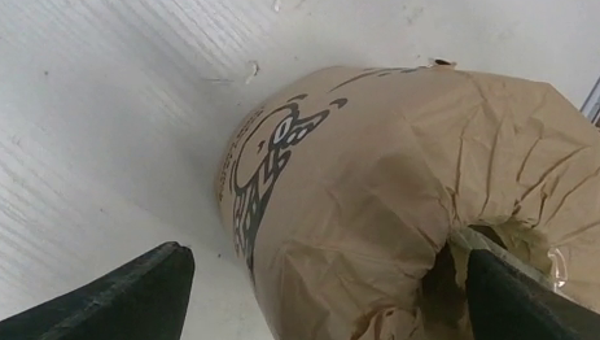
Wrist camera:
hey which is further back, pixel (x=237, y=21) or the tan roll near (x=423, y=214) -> My answer is pixel (x=237, y=21).
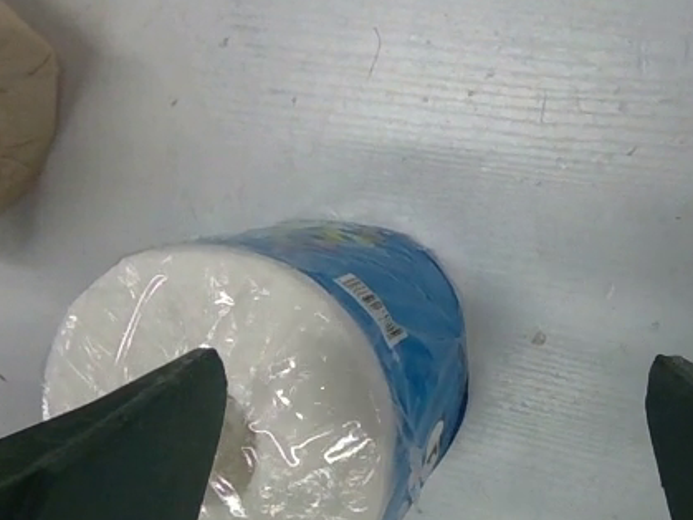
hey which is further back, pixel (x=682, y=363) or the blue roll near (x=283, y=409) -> My answer is the blue roll near (x=283, y=409).
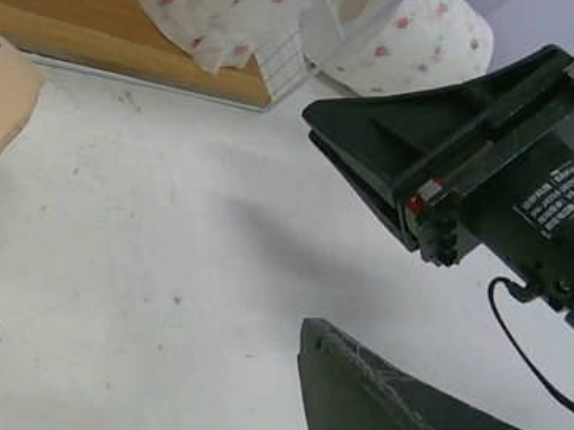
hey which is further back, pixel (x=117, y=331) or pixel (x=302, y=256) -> My answer is pixel (x=302, y=256).
